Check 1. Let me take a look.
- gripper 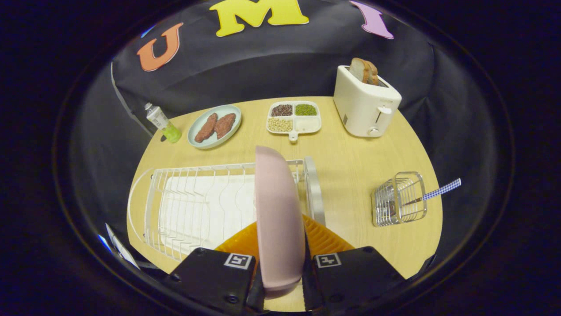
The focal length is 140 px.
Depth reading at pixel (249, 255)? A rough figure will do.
7 centimeters
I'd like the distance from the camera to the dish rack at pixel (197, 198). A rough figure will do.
31 centimeters
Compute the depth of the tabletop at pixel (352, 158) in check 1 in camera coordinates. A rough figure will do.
35 centimeters
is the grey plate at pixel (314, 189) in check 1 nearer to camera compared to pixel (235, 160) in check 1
Yes
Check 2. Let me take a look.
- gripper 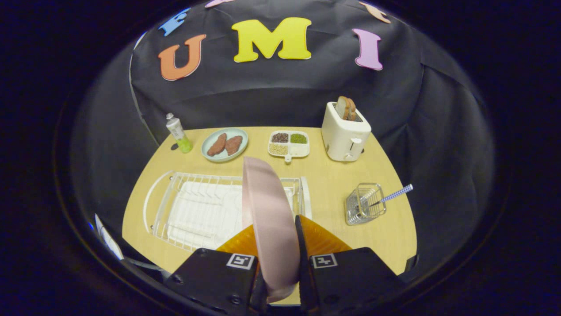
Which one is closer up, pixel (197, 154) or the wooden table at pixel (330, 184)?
The wooden table at pixel (330, 184)
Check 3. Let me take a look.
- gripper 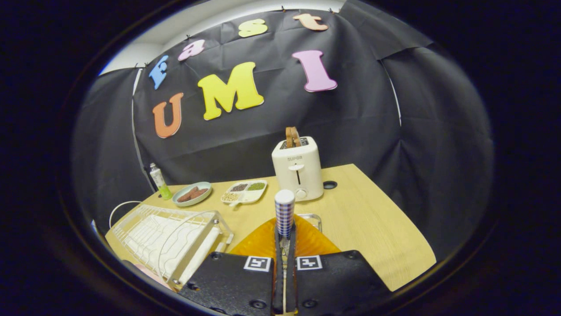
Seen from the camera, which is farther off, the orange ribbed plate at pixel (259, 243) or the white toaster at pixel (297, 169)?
The white toaster
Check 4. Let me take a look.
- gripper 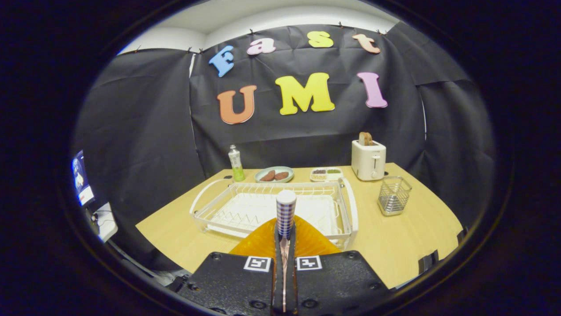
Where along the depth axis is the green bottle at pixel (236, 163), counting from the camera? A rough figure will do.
71 centimeters
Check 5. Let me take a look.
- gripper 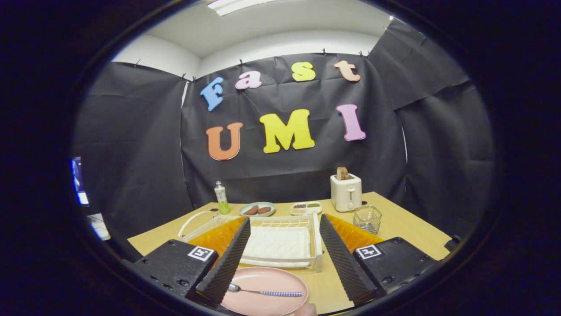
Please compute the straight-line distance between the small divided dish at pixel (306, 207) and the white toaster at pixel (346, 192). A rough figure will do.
25 centimeters
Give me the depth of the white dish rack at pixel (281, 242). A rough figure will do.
38 centimeters
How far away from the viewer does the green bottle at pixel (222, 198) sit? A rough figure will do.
71 centimeters
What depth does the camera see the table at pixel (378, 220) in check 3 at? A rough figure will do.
23 centimeters
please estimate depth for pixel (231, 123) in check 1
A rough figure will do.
45 centimeters
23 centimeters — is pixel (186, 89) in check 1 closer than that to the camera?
No
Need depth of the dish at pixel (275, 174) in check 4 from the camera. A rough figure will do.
75 centimeters
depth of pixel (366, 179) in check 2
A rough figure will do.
45 centimeters
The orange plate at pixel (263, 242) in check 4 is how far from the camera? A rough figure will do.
9 centimeters
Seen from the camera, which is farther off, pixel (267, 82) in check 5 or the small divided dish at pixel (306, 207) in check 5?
Pixel (267, 82) in check 5
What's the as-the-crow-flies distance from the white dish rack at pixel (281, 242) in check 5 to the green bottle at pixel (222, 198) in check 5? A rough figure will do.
47 centimeters
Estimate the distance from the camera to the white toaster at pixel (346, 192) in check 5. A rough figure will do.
56 centimeters
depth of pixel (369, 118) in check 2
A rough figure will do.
70 centimeters
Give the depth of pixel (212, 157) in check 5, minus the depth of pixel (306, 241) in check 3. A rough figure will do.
93 centimeters
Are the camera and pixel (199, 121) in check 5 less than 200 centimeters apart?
Yes
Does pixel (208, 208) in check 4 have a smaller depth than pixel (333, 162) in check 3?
Yes
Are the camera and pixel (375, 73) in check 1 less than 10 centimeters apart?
No
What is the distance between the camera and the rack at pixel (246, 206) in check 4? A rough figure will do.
45 centimeters
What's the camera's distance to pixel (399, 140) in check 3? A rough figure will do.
58 centimeters
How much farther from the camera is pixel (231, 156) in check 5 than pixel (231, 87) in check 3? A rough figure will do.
38 centimeters
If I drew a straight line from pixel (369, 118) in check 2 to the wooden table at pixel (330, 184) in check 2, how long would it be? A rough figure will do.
58 centimeters
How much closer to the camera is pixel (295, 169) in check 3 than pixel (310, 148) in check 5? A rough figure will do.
58 centimeters
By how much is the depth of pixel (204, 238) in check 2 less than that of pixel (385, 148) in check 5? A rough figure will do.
54 centimeters
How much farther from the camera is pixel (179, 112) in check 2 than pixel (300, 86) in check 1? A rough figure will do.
12 centimeters
